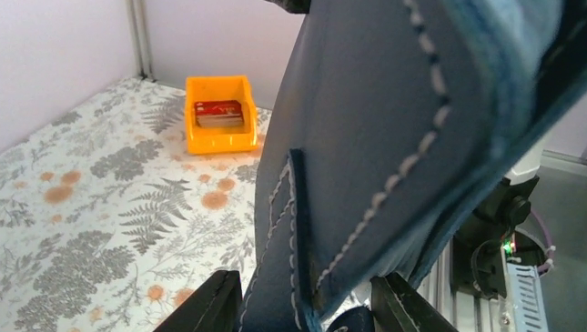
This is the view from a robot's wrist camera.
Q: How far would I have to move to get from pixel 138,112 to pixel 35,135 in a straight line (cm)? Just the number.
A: 18.5
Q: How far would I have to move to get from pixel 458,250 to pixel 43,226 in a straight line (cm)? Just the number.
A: 58.6
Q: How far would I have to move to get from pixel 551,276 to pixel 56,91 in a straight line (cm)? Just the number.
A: 89.4
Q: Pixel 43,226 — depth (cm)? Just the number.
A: 56.0
